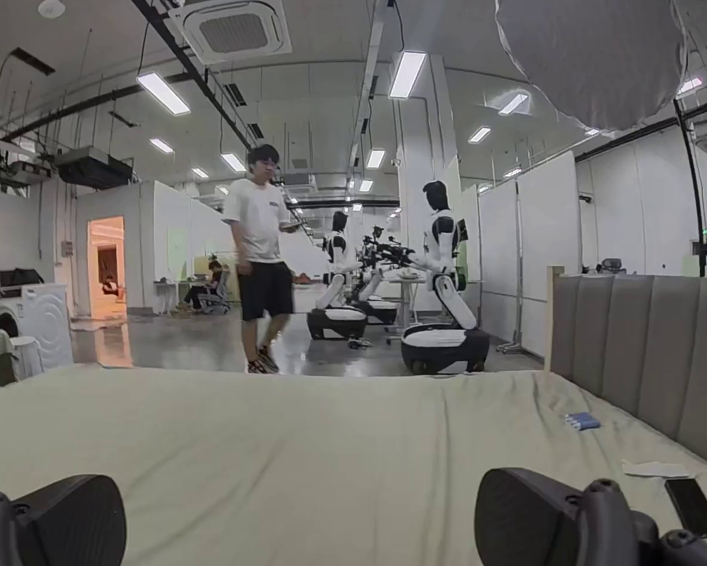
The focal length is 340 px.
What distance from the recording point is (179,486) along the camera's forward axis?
423 mm

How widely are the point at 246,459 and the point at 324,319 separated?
3.475m

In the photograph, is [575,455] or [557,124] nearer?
[575,455]

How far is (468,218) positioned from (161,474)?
483.8 cm

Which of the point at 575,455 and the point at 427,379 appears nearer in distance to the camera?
the point at 575,455

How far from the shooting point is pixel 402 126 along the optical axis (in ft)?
20.556

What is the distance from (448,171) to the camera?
12.897 ft

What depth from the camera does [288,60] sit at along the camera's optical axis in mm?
5992

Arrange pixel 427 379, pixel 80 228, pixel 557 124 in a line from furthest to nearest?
1. pixel 557 124
2. pixel 80 228
3. pixel 427 379

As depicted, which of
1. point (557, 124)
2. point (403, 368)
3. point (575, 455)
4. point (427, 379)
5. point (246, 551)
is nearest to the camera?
point (246, 551)

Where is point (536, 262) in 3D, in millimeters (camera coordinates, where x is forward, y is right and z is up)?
(3012, 1774, 229)

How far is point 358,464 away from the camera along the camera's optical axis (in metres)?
0.549

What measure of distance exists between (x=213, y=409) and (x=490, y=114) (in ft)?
30.707

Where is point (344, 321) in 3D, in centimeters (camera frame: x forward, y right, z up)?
(397.1, -10.1, -45.2)

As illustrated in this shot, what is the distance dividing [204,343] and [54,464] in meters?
3.968

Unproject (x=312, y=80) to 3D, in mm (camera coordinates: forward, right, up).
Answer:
(6726, -737, 4545)

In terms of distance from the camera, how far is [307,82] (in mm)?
6805

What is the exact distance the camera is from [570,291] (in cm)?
100.1

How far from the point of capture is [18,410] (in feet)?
1.845

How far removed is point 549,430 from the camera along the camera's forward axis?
0.641 m

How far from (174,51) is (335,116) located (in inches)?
215.03

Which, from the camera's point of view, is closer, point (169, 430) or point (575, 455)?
point (575, 455)

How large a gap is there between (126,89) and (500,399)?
5617mm
